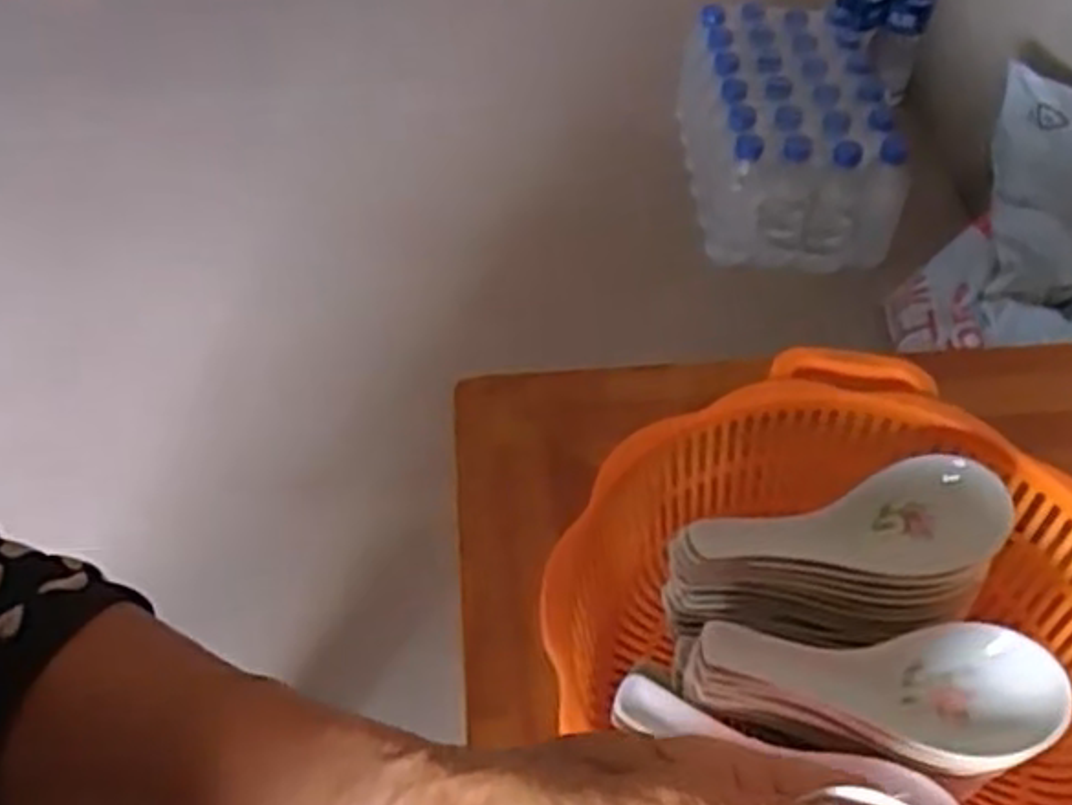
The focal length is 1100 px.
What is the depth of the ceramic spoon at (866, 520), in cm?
40.0
